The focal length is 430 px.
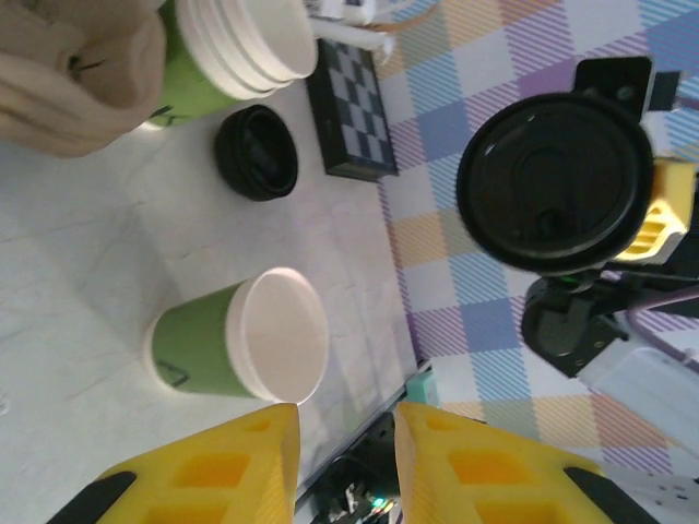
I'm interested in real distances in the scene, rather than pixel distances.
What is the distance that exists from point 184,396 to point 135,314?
73 millimetres

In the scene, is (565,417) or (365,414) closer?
(365,414)

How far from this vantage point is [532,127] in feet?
0.65

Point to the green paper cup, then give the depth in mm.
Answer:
(243, 349), 242 mm

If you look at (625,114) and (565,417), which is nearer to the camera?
(625,114)

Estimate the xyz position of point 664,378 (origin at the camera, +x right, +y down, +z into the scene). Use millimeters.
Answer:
(254, 91, 335)

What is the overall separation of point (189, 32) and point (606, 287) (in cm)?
35.4

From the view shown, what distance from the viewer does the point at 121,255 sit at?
0.30m

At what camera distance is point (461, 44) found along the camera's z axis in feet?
2.40

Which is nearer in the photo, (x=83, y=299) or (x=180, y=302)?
(x=83, y=299)

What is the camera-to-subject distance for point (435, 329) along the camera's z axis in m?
0.80

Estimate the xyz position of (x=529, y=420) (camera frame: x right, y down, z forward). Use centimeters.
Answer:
(32.0, 27.1, 73.4)

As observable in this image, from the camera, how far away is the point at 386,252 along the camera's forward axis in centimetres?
72.6

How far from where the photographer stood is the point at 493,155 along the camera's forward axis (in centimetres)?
20.4

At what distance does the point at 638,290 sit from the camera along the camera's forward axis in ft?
1.08

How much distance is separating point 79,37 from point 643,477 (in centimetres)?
56.8

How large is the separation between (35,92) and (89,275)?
0.13m

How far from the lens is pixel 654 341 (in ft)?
1.13
